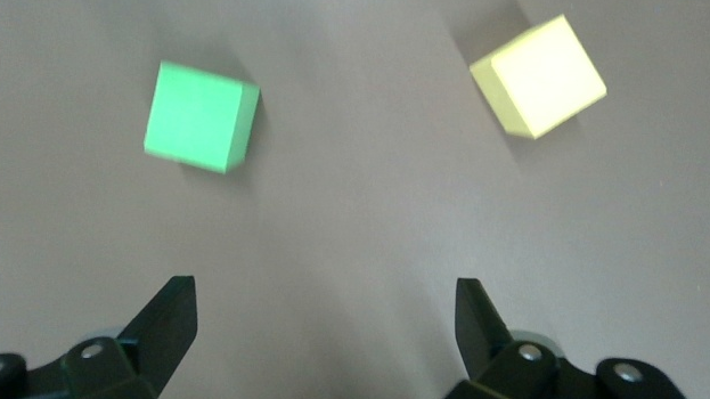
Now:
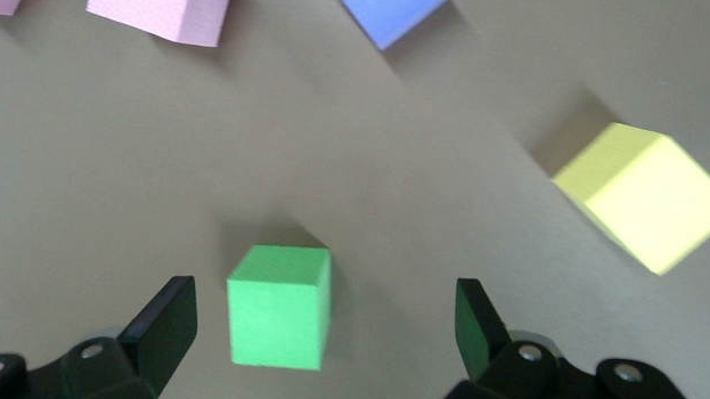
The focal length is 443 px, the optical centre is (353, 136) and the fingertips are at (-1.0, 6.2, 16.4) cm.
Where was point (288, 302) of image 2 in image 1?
[213, 100]
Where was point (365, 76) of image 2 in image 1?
out of view
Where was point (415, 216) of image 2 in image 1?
[344, 75]
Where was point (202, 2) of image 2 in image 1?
out of view
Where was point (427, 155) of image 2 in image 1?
[367, 23]
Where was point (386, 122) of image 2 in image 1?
out of view
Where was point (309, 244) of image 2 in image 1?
[241, 77]
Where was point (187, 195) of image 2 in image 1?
[140, 10]
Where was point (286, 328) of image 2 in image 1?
[204, 126]
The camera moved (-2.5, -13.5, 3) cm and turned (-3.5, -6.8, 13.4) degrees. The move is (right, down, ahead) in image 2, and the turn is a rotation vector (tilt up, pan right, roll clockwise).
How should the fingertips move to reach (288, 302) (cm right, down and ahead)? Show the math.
Same point in image 1: (213, 100)
Lens distortion: small
Without the rotation = (213, 100) rotated by (3.5, 6.8, -13.4) degrees = (261, 101)
Shift in y = 101 - 302 = -201 px
Pixels from centre = 101 - 136 = -35 px
Depth = (focal length * move down - pixels from centre * move ahead) / shift = (443 * (-13.5) - (-35) * 3) / (-201) = (-5980.5 - (-105)) / (-201) = -5875.5 / (-201) = 29.2 cm
Right of the camera = (x - centre x) * depth / focal length = (288 - 353) * 29.2 / 443 = -4.3 cm
Down from the camera = (y - centre y) * depth / focal length = (302 - 136) * 29.2 / 443 = 10.9 cm
Offset = (right, down, depth) - fingertips = (-4.3, 10.9, 29.2) - (-1.0, 6.2, 16.4) = (-3.3, 4.7, 12.8) cm
Would the fingertips close on that exact spot? no
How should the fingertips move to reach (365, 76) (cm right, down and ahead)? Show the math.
Same point in image 1: out of view, so can't triangulate
Depth ~ 32.2 cm
Right of the camera = (x - centre x) * depth / focal length = (365 - 353) * 32.2 / 443 = 0.9 cm
Down from the camera = (y - centre y) * depth / focal length = (76 - 136) * 32.2 / 443 = -4.4 cm
Offset = (right, down, depth) - fingertips = (0.9, -4.4, 32.2) - (-1.0, 6.2, 16.4) = (1.9, -10.6, 15.8) cm
Would the fingertips close on that exact spot? no
